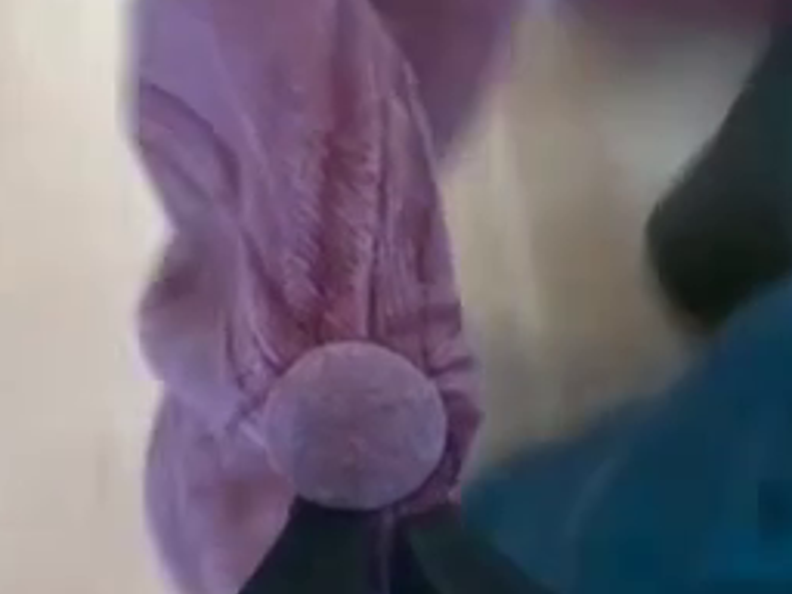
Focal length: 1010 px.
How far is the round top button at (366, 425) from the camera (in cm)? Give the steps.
Physical span ≈ 1.9 cm
Edge pixels: (261, 425), (447, 425)
Span in pixels = 447 - 261 = 186 px
Distance = focal length × physical span / span in pixels = 1010 × 1.9 / 186 = 10.3 cm
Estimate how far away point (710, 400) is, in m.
0.258
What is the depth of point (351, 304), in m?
0.115
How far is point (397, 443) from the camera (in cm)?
10.3
